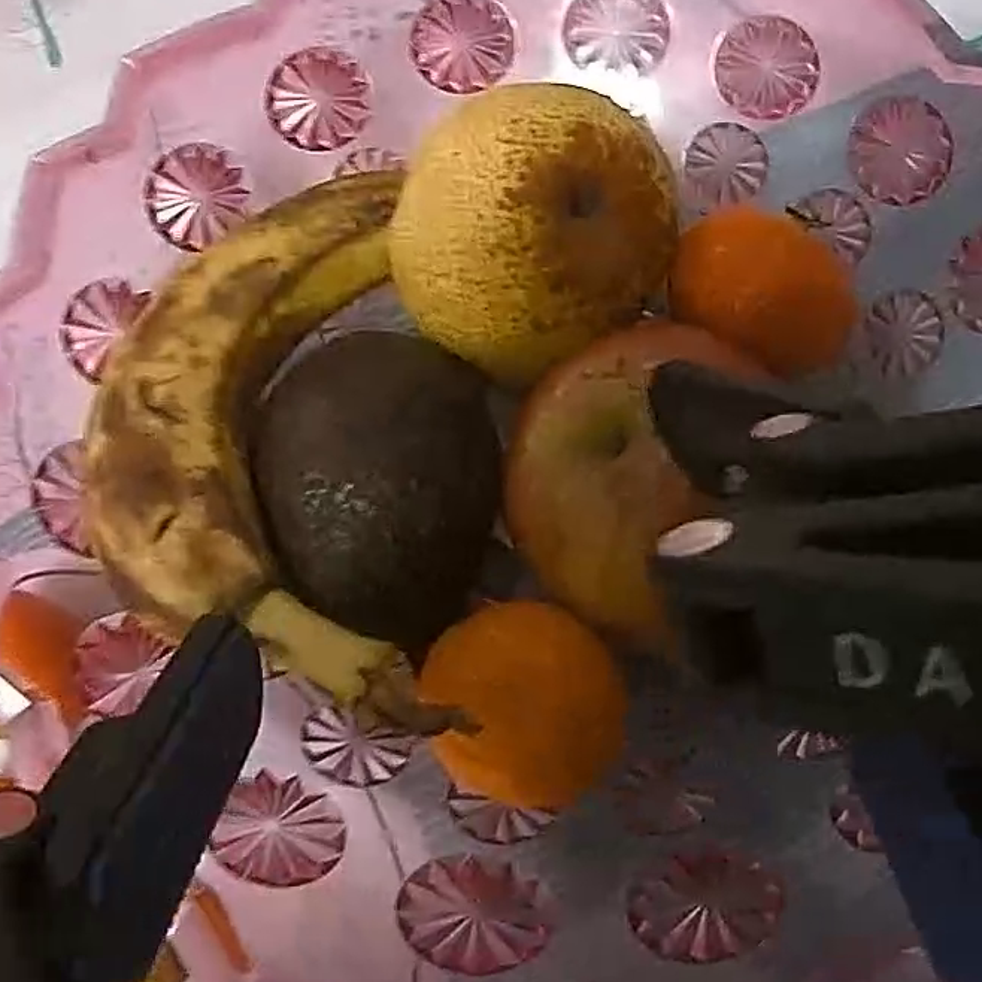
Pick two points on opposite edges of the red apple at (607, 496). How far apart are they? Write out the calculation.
Actual size ≈ 6.2 cm
Edge pixels: (569, 607), (669, 321)
Size in pixels = sqrt((669 - 569)^2 + (607 - 321)^2) = 303 px
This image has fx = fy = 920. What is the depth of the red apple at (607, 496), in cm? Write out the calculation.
Depth = focal length * actual size / size in pixels = 920 * 6.2 / 303 = 18.8 cm
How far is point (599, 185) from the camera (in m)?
0.20
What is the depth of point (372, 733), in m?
0.19
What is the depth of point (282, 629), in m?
0.15
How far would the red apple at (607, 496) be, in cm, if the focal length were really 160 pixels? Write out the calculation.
Depth = focal length * actual size / size in pixels = 160 * 6.2 / 303 = 3.3 cm
